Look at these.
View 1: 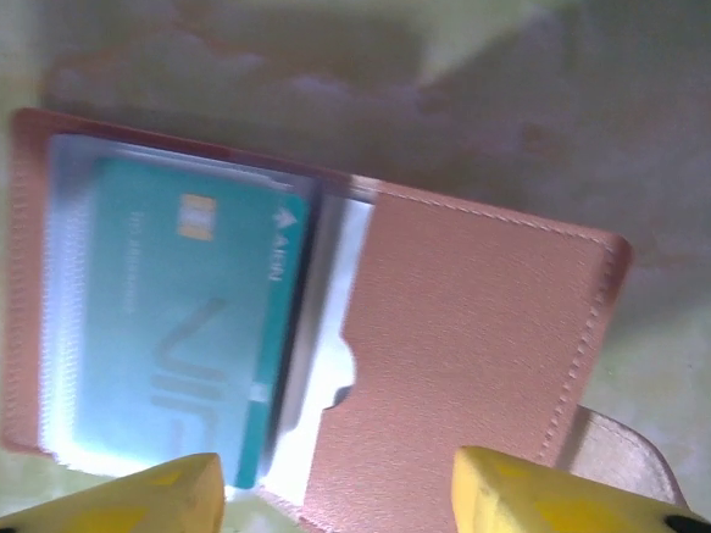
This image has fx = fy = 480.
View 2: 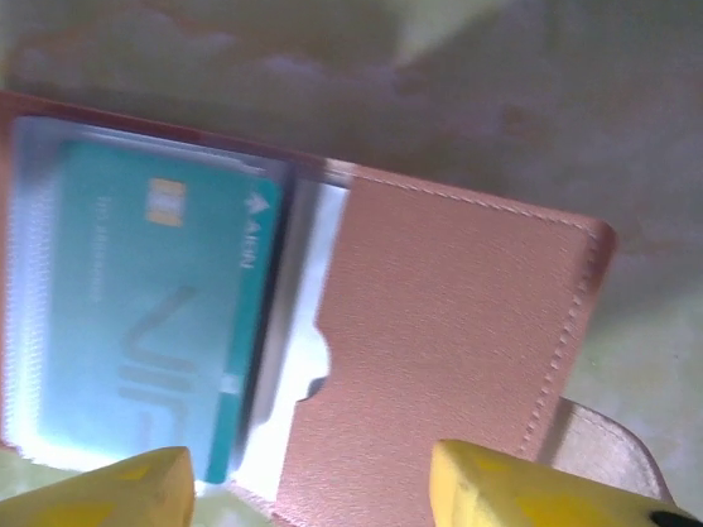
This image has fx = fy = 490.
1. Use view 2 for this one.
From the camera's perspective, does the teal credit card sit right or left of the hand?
left
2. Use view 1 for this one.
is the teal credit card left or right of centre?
left
